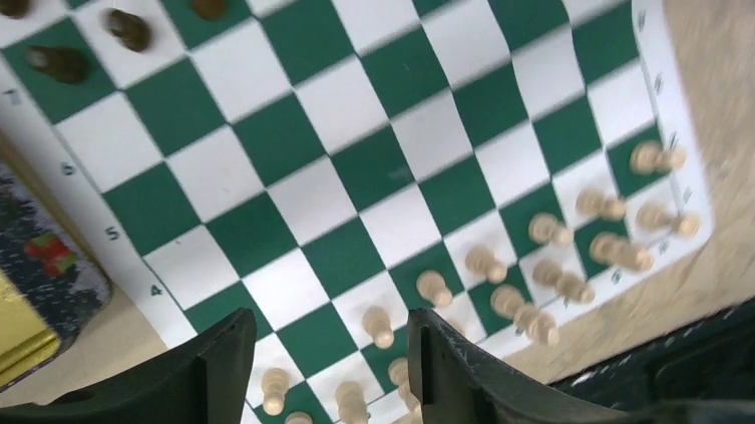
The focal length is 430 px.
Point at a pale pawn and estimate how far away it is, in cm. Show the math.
Position in the image: (614, 251)
Opposite edges: (591, 244), (652, 259)
Size in the image = sqrt((652 - 591)^2 + (259 - 244)^2) = 63 px
Physical size: about 3.5 cm
Distance from the camera = focal length * physical size / size in the image = 430 * 3.5 / 63 = 23.9 cm
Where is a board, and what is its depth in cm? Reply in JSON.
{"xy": [283, 160], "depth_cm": 22.5}
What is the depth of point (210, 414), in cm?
9.9
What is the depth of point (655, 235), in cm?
27.4
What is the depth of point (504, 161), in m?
0.24
